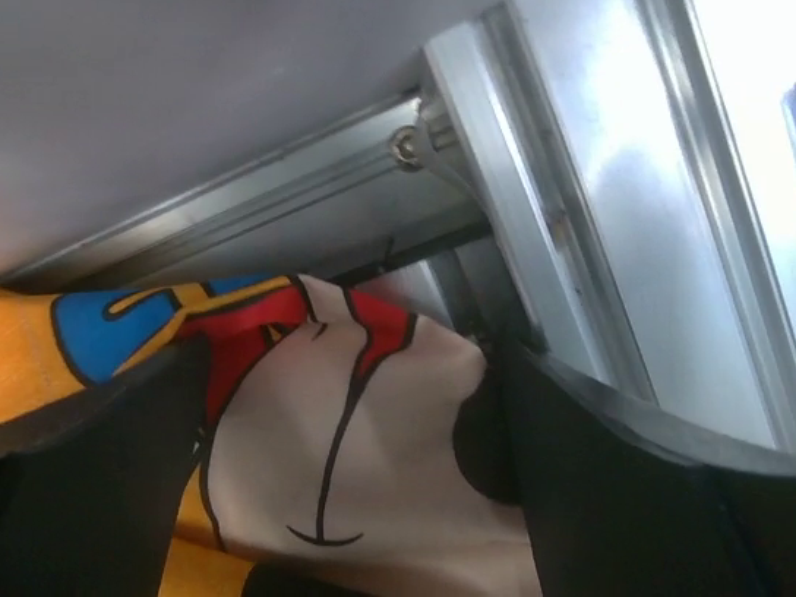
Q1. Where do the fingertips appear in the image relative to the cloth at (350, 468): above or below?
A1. Above.

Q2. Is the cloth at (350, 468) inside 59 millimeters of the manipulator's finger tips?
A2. Yes.

